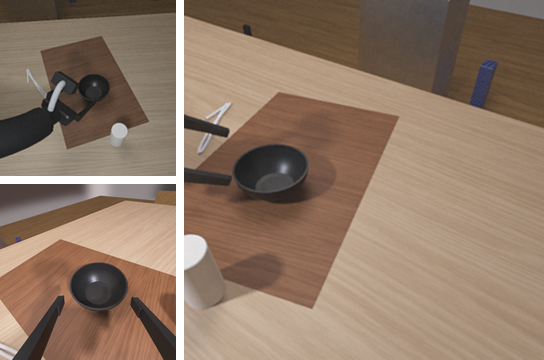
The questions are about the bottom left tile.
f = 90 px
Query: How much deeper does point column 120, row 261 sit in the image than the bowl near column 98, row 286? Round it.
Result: about 0.05m
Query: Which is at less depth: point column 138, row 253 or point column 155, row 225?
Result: point column 138, row 253
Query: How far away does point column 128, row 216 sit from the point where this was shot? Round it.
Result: about 0.48m
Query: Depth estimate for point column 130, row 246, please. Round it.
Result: about 0.31m
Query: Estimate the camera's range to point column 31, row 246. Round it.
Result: about 0.38m
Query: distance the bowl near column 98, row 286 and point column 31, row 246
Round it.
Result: about 0.33m
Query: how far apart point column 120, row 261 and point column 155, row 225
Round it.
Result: about 0.27m
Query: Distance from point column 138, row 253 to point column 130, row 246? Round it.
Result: about 0.04m
